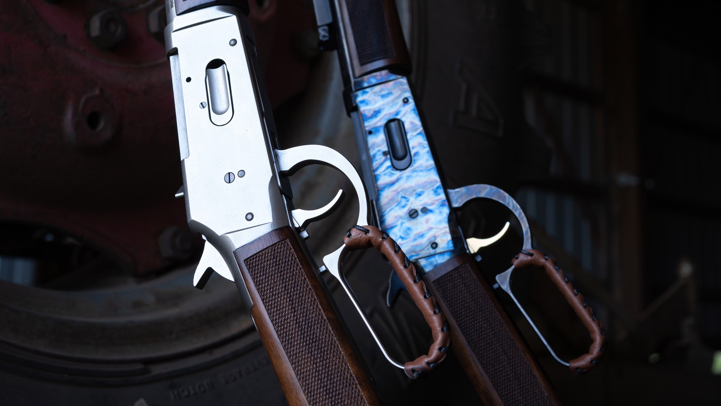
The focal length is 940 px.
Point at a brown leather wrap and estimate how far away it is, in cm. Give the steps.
Pixel: (415, 293)
Endpoints: (370, 225), (442, 359)
Size in pixels = √((442 - 370)² + (359 - 225)²) = 152 px
Real size ≈ 9.9 cm
Depth = focal length × real size / size in pixels = 940 × 9.9 / 152 = 61.2 cm
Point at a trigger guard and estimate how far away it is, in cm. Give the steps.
Pixel: (326, 159)
Endpoints: (275, 149), (368, 197)
Size in pixels = √((368 - 275)² + (197 - 149)²) = 105 px
Real size ≈ 7.0 cm
Depth = focal length × real size / size in pixels = 940 × 7.0 / 105 = 62.7 cm
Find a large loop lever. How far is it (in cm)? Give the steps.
Pixel: (551, 271)
Endpoints: (474, 185), (600, 360)
Size in pixels = √((600 - 474)² + (360 - 185)²) = 216 px
Real size ≈ 15.8 cm
Depth = focal length × real size / size in pixels = 940 × 15.8 / 216 = 68.8 cm
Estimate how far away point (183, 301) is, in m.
0.736
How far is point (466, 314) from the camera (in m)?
0.676
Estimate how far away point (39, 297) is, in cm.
67.1
